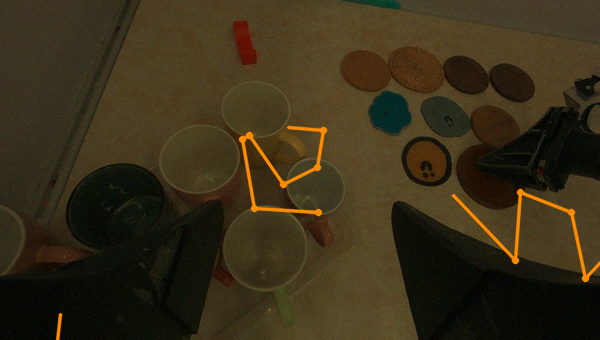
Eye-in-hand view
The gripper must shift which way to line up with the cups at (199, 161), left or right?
left
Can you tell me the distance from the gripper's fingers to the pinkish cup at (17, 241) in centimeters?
about 29.3 centimetres
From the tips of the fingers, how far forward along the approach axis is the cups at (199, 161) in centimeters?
about 17.9 centimetres
